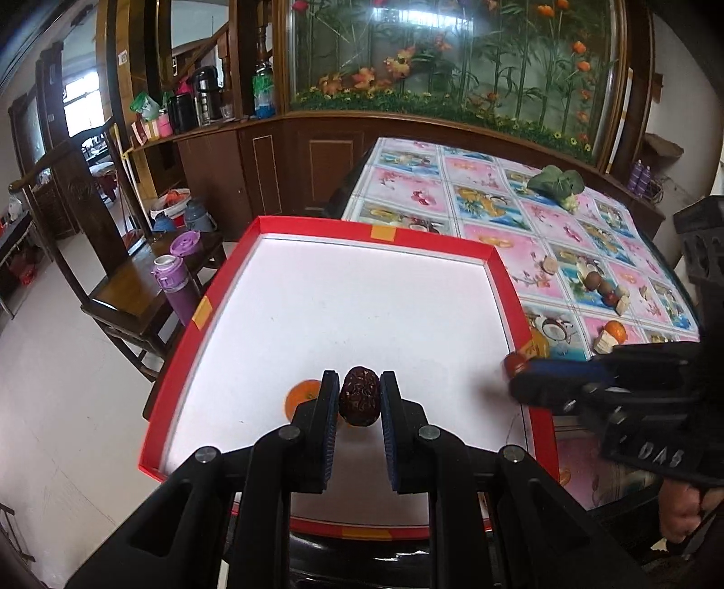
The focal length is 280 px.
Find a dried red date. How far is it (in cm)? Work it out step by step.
Location: (360, 395)
Edge pixels: (359, 366), (359, 427)
Size in the image = 427 - 366 = 61 px
True size ≈ 2.7 cm
Distance from the camera = focal length · true size / size in the image = 280 · 2.7 / 61 = 12.4 cm
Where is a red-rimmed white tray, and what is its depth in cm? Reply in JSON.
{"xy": [496, 267], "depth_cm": 26.6}
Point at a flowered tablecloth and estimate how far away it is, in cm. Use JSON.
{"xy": [479, 174], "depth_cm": 51.5}
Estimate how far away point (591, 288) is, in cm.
28.2
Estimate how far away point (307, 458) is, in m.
0.072
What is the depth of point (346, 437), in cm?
16.2
